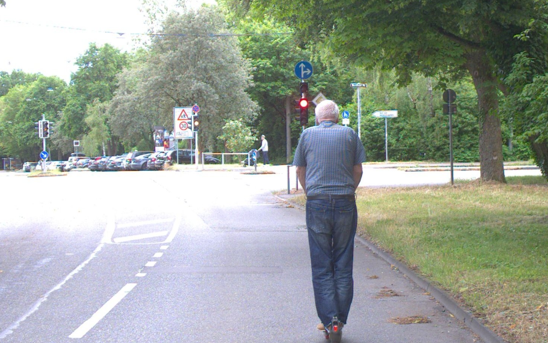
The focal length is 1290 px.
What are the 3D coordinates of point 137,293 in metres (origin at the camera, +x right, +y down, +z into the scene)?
(-1.47, 1.30, 13.89)

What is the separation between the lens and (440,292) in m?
13.6

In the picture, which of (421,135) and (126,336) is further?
(421,135)

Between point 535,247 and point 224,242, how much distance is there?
6.55 m

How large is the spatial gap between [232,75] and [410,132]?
42.6ft

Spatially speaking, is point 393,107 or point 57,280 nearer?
point 57,280

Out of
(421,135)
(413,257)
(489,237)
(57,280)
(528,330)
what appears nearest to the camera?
(528,330)

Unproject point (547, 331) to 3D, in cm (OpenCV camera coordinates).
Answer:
(204, 118, 960)

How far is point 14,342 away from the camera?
33.4 ft

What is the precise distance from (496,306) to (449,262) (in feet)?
13.6

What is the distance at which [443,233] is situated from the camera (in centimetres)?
1937

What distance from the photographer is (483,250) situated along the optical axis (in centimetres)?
1660

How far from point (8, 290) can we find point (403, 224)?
9.03 m

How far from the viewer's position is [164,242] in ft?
70.4

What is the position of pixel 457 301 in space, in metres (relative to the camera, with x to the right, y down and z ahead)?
(1.78, 1.26, 12.51)

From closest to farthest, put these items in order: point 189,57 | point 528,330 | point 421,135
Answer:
point 528,330
point 421,135
point 189,57

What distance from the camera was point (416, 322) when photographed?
11.6 metres

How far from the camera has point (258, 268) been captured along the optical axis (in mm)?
16958

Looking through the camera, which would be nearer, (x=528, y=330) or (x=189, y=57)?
(x=528, y=330)

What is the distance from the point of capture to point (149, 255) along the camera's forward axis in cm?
1888

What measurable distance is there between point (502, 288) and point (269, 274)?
4.18 m

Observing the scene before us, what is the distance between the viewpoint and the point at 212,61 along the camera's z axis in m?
79.2

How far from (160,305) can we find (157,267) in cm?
423
